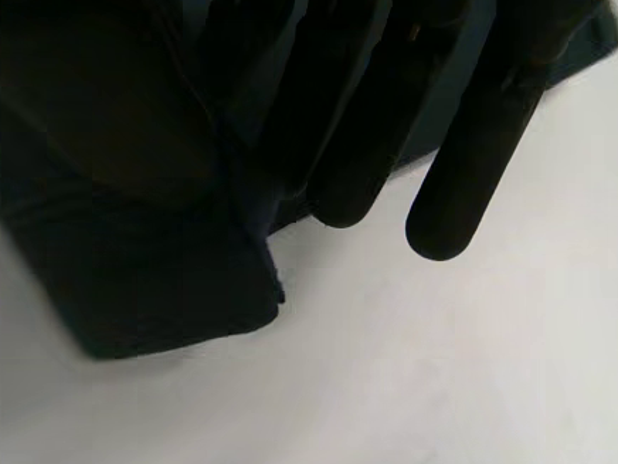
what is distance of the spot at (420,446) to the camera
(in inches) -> That's 9 inches.
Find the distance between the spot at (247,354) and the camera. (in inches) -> Its depth is about 7 inches.
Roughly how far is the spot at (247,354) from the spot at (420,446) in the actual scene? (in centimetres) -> About 8 centimetres.
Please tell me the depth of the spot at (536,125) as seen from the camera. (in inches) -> It's roughly 13 inches from the lens.
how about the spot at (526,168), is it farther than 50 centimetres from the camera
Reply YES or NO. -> NO.
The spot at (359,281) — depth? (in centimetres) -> Somewhere near 22 centimetres.
